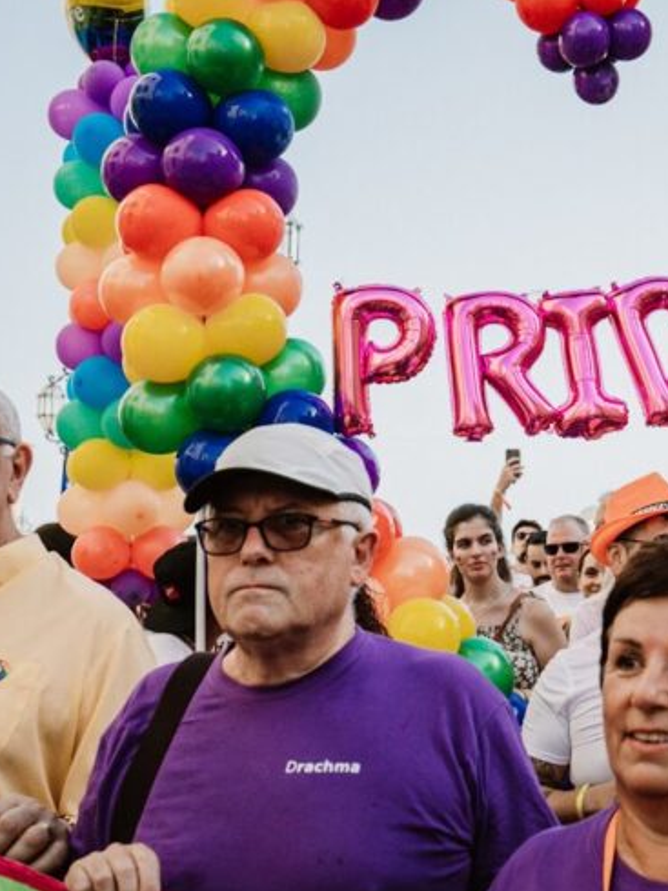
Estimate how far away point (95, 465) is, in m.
7.527
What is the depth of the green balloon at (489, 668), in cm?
636.7
